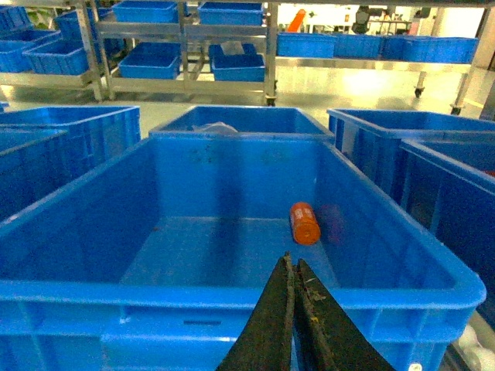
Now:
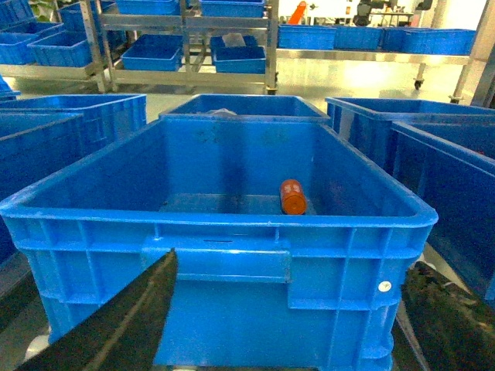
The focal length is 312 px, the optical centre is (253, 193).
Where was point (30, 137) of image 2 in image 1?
[2, 160]
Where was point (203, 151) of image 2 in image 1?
[196, 172]
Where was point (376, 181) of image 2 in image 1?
[395, 223]
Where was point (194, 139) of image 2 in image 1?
[187, 159]
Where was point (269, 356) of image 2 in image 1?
out of view
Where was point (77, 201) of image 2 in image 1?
[39, 249]
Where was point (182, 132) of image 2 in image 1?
[174, 151]
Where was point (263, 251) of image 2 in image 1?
hidden
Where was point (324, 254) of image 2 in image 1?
hidden
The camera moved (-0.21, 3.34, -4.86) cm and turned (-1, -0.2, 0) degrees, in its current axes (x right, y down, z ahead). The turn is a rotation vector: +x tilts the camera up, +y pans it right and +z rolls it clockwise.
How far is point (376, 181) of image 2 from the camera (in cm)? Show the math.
Same point in image 1: (395, 223)
Lens distortion: small
Corrected for the turn = (395, 223) rotated by (1, 0.2, 0) degrees = (396, 218)
Shift in y = 218 - 181 = 37 px
Pixels from centre = 218 - 193 = 25 px
Depth = (focal length · move down - pixels from centre · move ahead) / shift = (312 · 3.34 - 25 · (-4.86)) / 37 = (1042.08 - (-121.5)) / 37 = 1163.58 / 37 = 31.4 cm
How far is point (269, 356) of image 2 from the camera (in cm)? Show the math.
Same point in image 1: out of view, so can't triangulate
Estimated depth ≈ 27.4 cm
